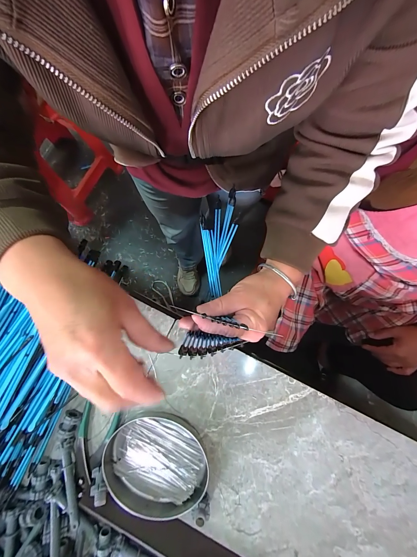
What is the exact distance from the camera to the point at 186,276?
3.606ft

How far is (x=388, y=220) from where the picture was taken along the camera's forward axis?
1.171 feet

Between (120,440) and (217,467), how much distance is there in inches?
5.55

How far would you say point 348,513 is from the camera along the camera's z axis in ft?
1.033

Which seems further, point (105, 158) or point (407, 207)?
point (105, 158)

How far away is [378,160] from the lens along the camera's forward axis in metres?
0.244

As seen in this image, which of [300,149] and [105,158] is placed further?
[105,158]

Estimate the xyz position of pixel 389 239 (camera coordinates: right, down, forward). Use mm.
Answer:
(286, -62, 374)

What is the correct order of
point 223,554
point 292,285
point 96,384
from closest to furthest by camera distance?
point 96,384 → point 292,285 → point 223,554

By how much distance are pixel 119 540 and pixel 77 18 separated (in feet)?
1.621

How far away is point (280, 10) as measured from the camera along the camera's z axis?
0.378 feet

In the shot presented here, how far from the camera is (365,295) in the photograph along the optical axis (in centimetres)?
53.4

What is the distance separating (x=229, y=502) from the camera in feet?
1.046

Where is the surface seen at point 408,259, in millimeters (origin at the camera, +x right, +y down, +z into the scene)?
(318, -31, 376)

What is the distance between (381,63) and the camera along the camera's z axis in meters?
0.173

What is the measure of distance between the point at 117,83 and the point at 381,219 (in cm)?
39.3

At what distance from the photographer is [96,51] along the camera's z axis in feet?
0.461

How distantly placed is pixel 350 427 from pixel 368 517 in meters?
0.110

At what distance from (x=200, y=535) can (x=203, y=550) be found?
0.047ft

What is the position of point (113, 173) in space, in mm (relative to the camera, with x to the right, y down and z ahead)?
(-500, -550, 1242)

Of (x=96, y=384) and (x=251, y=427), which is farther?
(x=251, y=427)

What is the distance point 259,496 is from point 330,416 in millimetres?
144

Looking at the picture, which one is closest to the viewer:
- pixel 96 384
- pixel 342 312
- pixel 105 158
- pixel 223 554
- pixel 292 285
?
pixel 96 384
